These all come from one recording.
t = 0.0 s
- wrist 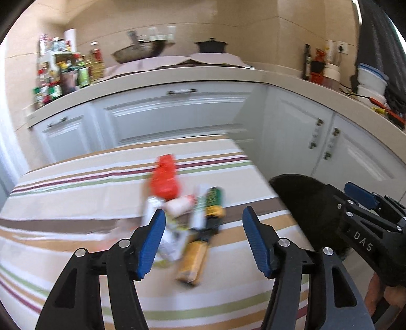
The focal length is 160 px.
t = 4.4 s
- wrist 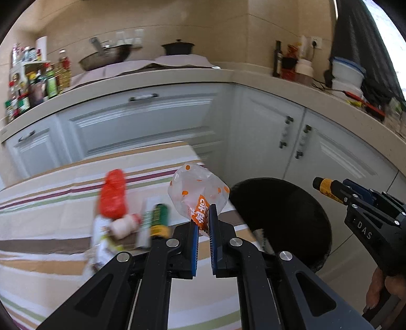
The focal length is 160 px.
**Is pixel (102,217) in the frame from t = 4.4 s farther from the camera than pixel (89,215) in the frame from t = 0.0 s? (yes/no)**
No.

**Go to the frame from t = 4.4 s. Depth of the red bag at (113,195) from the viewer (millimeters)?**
200

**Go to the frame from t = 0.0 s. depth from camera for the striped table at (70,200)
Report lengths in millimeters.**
235

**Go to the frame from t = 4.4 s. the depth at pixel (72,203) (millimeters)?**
221

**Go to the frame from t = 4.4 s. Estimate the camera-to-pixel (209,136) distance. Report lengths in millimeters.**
809

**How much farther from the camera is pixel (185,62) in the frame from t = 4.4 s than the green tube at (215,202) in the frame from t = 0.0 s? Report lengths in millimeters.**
392

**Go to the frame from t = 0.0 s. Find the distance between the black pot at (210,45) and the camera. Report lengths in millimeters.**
722

